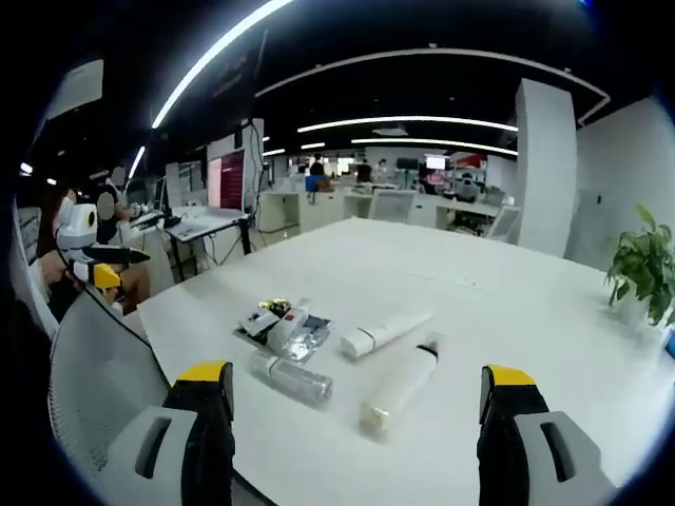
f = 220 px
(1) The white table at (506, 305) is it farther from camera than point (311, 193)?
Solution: Nope
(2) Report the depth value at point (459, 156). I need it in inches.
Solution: 193.1 in
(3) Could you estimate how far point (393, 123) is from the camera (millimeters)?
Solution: 4967 mm
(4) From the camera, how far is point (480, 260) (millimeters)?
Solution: 700 mm
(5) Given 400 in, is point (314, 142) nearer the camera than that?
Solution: Yep
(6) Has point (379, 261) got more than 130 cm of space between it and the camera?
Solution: Nope
